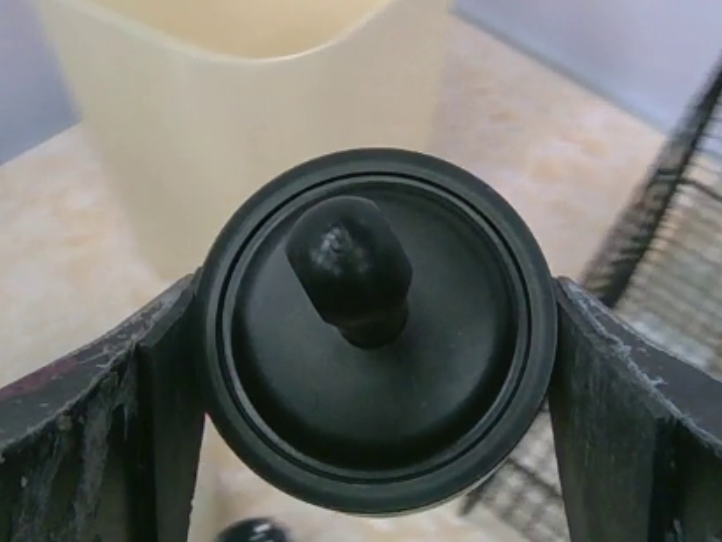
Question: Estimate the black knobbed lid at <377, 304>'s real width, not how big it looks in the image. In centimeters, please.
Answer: 5.8 centimeters

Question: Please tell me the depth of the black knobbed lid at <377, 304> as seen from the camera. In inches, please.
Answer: 4.0 inches

